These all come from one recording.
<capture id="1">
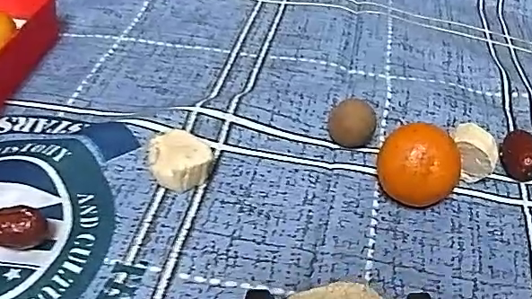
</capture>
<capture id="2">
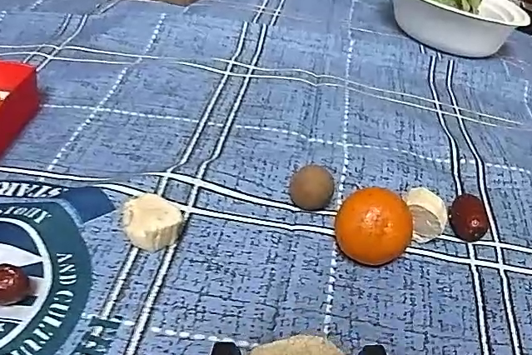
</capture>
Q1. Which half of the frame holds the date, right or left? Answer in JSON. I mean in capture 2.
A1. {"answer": "right"}

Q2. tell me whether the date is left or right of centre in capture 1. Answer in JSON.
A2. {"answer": "right"}

